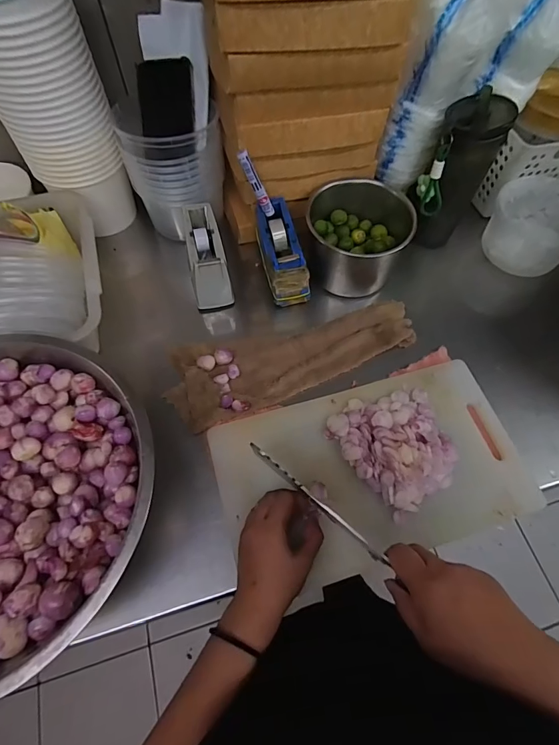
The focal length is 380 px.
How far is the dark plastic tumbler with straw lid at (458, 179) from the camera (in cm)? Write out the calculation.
Endpoints: (498, 95), (415, 241)
True size ≈ 25.3 cm
Size in pixels = √((498 − 415)² + (241 − 95)²) = 168 px
Distance from the camera = focal length × true size ÷ size in pixels = 380 × 25.3 ÷ 168 = 57.2 cm
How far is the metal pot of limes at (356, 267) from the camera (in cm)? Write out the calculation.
Endpoints: (361, 178), (361, 298)
True size ≈ 18.8 cm
Size in pixels = 298 − 178 = 120 px
Distance from the camera = focal length × true size ÷ size in pixels = 380 × 18.8 ÷ 120 = 59.5 cm
